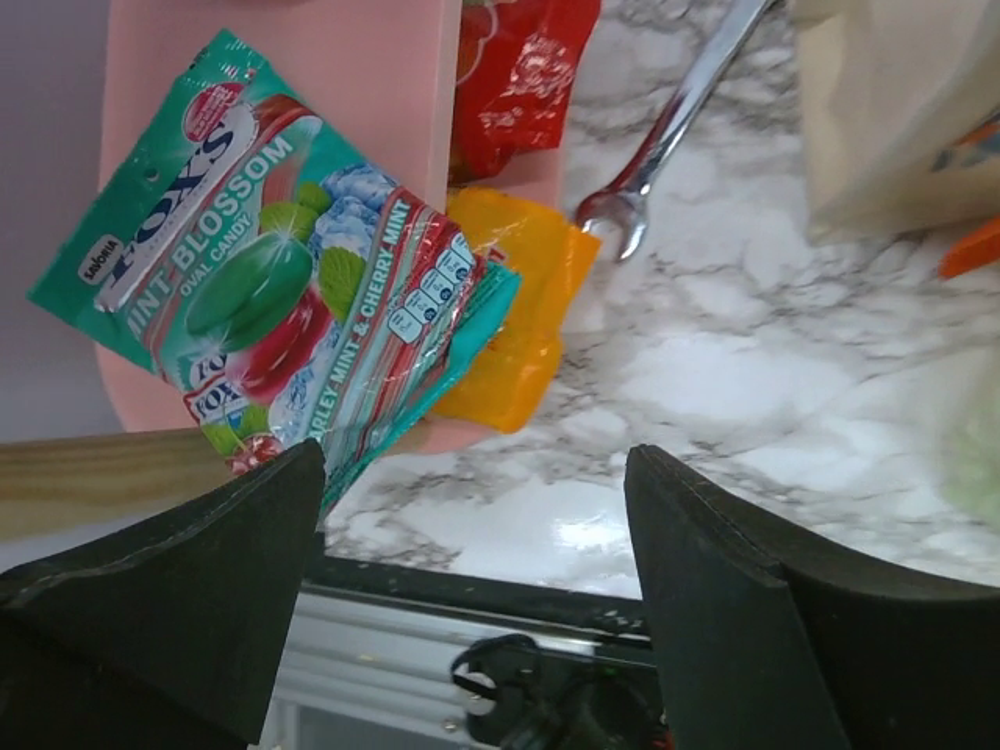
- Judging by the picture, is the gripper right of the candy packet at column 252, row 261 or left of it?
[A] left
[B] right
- B
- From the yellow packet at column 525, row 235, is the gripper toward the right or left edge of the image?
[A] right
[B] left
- B
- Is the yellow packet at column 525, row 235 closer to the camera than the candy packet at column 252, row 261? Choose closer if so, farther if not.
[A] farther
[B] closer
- A
